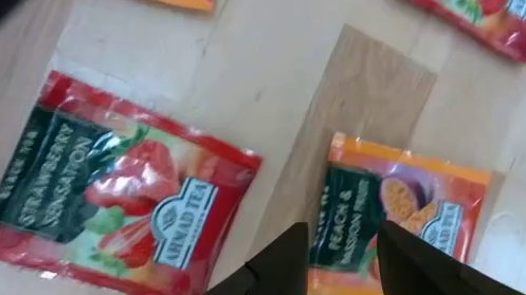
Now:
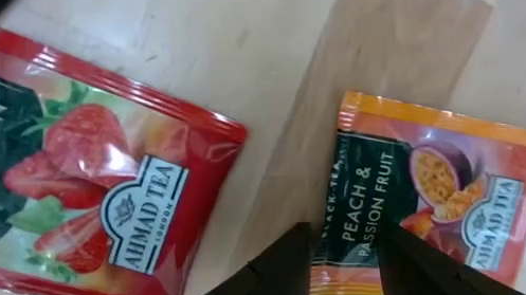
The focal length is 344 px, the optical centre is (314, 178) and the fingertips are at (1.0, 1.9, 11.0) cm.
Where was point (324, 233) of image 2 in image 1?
[315, 242]
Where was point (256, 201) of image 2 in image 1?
[266, 214]
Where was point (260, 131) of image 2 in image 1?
[270, 162]
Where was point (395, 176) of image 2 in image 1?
[369, 198]
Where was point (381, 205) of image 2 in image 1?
[358, 221]
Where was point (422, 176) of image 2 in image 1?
[390, 199]
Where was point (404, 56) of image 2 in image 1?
[375, 108]
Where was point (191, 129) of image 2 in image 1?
[221, 158]
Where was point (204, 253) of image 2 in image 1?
[225, 254]
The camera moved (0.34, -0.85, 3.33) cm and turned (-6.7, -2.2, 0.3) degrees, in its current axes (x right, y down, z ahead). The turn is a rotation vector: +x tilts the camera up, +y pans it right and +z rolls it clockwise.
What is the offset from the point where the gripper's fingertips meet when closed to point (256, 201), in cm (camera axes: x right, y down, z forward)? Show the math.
In image 1: (266, 214)
Lens distortion: small
With the camera's turn undone = (266, 214) rotated by (6.7, 2.2, -0.3) degrees = (280, 174)
Disparity in y = 174 - 201 = -27 px
Pixels from centre = 174 - 178 = -4 px
Depth = (focal length * move down - pixels from centre * move ahead) / disparity = (344 * (-0.85) - (-4) * 3.33) / (-27) = (-292.4 - (-13.32)) / (-27) = -279.08 / (-27) = 10.3 cm
Right of the camera = (x - centre x) * depth / focal length = (256 - 314) * 10.3 / 344 = -1.7 cm
Down from the camera = (y - centre y) * depth / focal length = (201 - 178) * 10.3 / 344 = 0.7 cm
Offset = (right, down, depth) - fingertips = (-1.7, 0.7, 10.3) - (1.0, 1.9, 11.0) = (-2.7, -1.2, -0.7) cm
If I closed now, would that point be between the fingertips? maybe
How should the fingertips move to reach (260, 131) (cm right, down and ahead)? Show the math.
In image 1: (270, 162)
Lens distortion: small
With the camera's turn undone = (270, 162) rotated by (6.7, 2.2, -0.3) degrees = (283, 122)
Disparity in x = 283 - 260 = 23 px
Pixels from centre = 283 - 314 = -31 px
Depth = (focal length * move right - pixels from centre * move ahead) / disparity = (344 * 0.34 - (-31) * 3.33) / 23 = (116.96 - (-103.23)) / 23 = 220.19 / 23 = 9.6 cm
Right of the camera = (x - centre x) * depth / focal length = (260 - 314) * 9.6 / 344 = -1.5 cm
Down from the camera = (y - centre y) * depth / focal length = (131 - 178) * 9.6 / 344 = -1.3 cm
Offset = (right, down, depth) - fingertips = (-1.5, -1.3, 9.6) - (1.0, 1.9, 11.0) = (-2.5, -3.2, -1.4) cm
If I closed now, would that point be between the fingertips? no
